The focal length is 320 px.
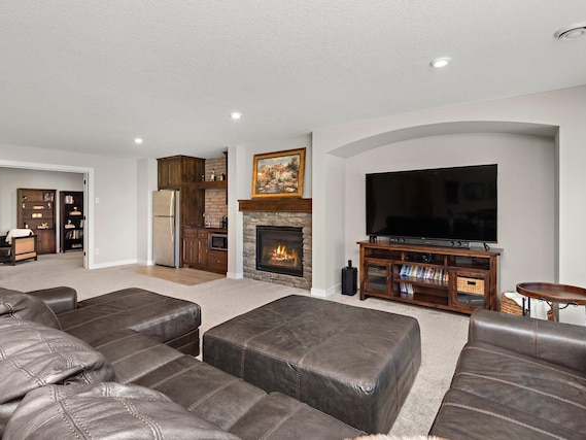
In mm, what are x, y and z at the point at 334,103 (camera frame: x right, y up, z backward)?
(426, 1216, -3386)

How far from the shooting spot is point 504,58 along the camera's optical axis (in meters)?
2.42

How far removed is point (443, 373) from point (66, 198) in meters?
10.3

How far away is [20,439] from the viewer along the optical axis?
54cm

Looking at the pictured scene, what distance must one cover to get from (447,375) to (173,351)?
1.92m

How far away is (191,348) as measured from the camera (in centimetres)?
243

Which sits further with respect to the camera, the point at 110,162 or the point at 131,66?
the point at 110,162

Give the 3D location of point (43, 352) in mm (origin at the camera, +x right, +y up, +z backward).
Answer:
(-671, -357, -838)

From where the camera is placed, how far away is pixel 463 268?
3666mm

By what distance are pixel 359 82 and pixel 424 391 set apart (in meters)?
2.45

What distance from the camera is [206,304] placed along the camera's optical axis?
13.0 feet

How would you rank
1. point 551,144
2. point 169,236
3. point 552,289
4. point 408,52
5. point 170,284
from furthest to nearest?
1. point 169,236
2. point 170,284
3. point 551,144
4. point 552,289
5. point 408,52

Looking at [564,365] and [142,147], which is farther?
[142,147]

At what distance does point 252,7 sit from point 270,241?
3.91 meters

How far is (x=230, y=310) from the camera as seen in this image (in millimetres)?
3746

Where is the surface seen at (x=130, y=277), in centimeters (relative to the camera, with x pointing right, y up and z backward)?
(-284, -101, -549)

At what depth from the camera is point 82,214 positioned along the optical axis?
30.9 feet

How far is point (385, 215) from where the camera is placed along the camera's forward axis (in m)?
4.40

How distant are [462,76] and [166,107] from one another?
2886 mm

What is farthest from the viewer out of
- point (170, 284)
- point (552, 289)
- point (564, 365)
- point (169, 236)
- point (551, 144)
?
point (169, 236)

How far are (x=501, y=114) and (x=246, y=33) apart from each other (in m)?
2.67

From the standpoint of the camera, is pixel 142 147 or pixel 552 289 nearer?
pixel 552 289

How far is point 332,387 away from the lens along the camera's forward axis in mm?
1553
